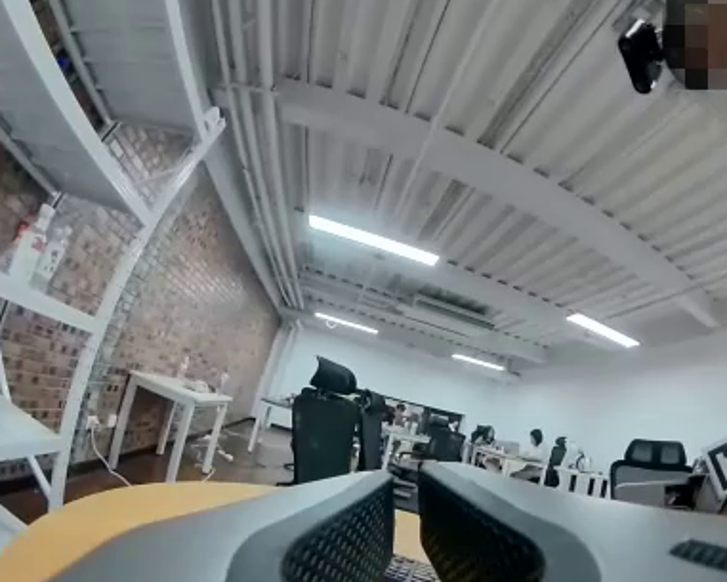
From where the picture was taken, the spot at pixel 304,168 is about 2.6 m away.
From where the picture was taken, the spot at pixel 189,247 is about 2.2 m away.
From where the picture was taken, the spot at pixel 220,462 is about 2.5 m away.
From where the picture was taken, the spot at pixel 363,325 is about 4.7 m away.
From where the picture was taken, the spot at pixel 260,472 is about 2.6 m away.
From where the picture was taken, the spot at pixel 500,256 is about 3.0 m away.
